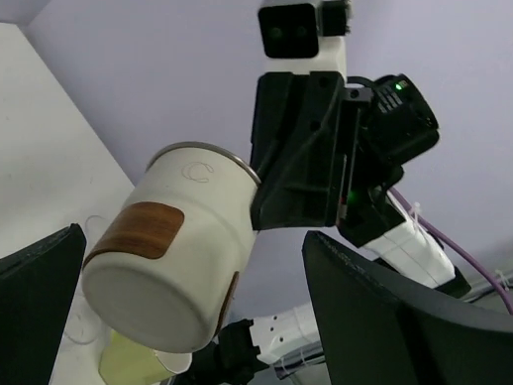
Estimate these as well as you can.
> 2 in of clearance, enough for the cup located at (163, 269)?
No.
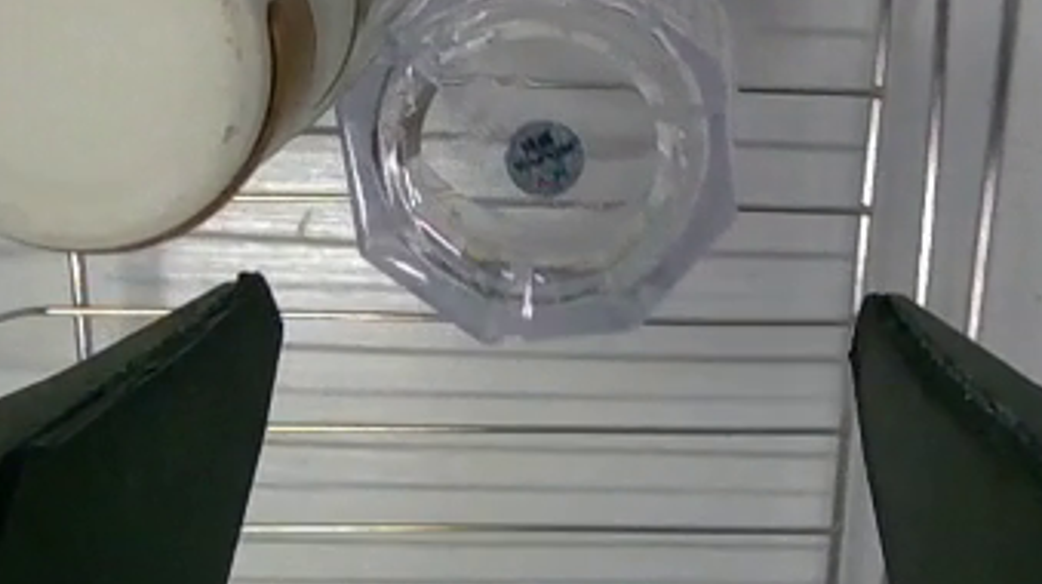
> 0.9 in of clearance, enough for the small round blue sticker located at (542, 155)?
Yes.
